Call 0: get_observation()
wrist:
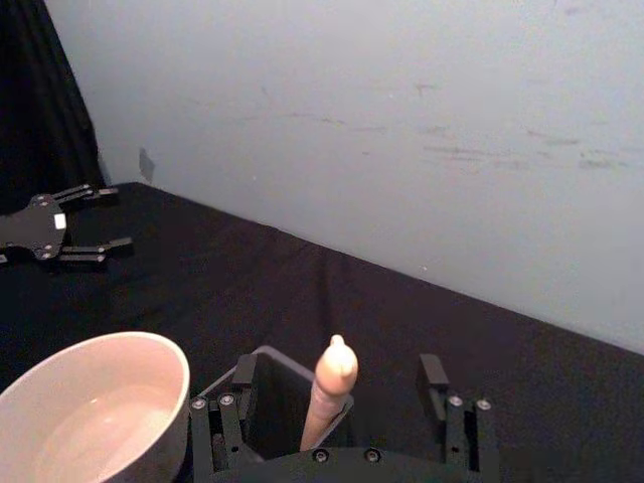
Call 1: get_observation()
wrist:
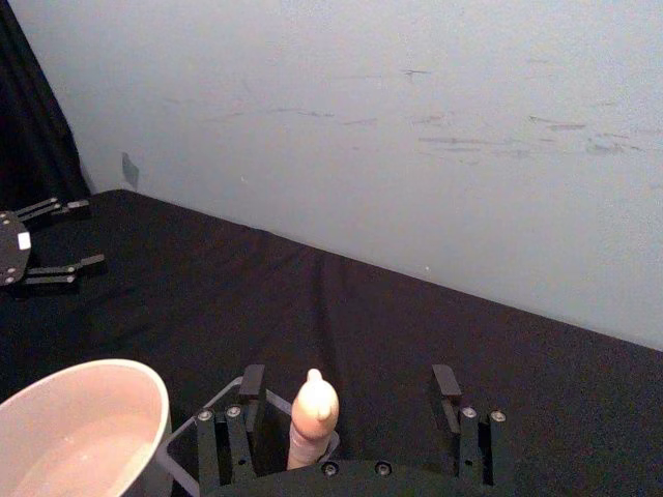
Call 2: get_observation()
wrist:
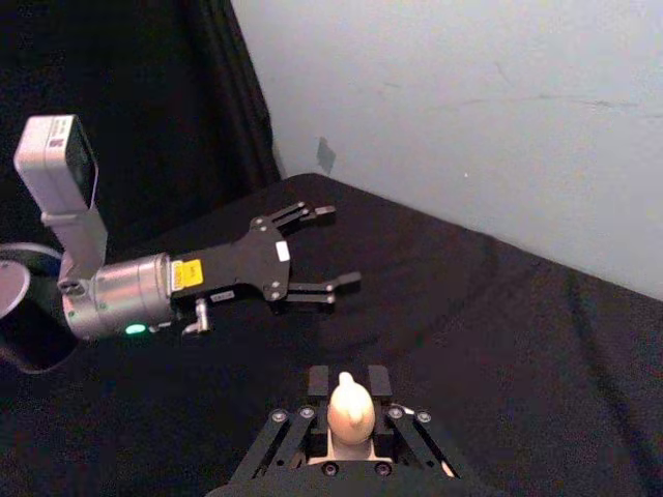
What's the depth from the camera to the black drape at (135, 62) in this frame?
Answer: About 77.5 centimeters
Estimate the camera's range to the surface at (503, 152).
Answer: About 45.1 centimeters
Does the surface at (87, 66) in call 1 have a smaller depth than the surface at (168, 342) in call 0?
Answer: No
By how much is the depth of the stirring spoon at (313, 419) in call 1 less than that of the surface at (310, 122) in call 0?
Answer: 35.0 centimeters
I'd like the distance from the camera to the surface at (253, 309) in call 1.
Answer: About 44.3 centimeters
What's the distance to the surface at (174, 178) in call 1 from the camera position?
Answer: About 69.8 centimeters
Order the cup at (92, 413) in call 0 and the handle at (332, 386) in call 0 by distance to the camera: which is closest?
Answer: The handle
